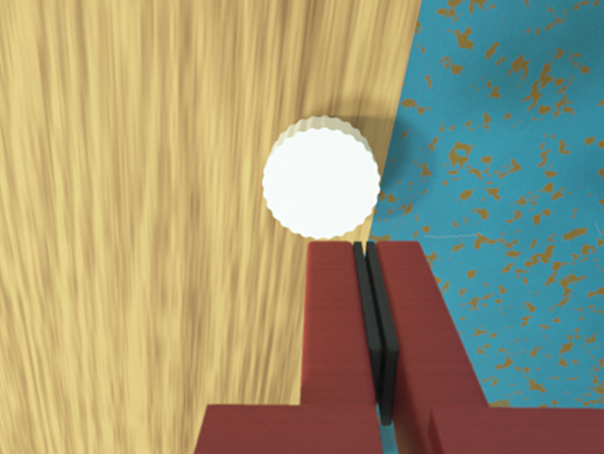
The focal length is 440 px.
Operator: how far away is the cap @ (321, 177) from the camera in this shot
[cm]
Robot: 15.7cm
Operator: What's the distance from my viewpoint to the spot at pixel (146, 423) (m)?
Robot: 0.244m
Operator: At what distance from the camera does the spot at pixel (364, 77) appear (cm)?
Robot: 16.1cm
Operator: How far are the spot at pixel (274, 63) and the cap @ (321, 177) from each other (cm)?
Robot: 4.5cm
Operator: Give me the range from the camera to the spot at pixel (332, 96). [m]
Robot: 0.164m
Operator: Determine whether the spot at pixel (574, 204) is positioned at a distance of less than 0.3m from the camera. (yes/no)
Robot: yes
